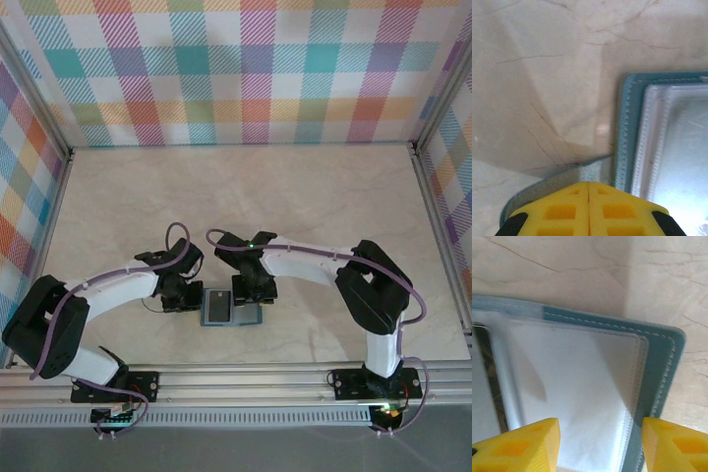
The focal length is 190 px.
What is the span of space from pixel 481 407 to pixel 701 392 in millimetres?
125

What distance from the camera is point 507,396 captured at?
108 mm

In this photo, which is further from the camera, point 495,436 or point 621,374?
point 621,374

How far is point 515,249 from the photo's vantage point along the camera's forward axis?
7.9 cm

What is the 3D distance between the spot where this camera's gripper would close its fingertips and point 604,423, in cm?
2.0

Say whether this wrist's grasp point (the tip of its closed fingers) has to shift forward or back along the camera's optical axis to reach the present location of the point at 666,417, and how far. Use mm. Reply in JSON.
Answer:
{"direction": "forward", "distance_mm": 21}

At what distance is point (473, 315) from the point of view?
8.9 centimetres

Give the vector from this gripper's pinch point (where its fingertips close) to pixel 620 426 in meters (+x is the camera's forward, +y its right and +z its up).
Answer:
(0.018, 0.013, -0.006)

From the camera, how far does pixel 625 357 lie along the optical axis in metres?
0.092

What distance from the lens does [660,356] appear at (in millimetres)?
90

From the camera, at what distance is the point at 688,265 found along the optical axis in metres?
0.075

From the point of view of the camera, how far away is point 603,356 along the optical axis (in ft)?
0.306

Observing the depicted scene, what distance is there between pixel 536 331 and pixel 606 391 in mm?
47

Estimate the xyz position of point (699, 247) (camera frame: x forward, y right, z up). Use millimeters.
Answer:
(71, 42, 40)

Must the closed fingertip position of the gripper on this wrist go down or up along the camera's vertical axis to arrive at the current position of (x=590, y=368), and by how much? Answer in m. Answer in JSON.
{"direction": "up", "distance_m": 0.028}

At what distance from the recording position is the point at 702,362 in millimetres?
94

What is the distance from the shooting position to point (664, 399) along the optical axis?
0.328 feet

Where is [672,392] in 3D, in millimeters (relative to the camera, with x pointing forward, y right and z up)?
(104, 46, -21)

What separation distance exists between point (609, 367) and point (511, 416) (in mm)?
66

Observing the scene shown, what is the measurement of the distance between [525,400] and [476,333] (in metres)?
0.043

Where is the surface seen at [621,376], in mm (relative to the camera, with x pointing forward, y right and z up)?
(97, 16, -11)

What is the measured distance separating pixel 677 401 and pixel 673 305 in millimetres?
55

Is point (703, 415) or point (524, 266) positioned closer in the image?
point (524, 266)

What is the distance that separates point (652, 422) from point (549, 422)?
0.045 metres
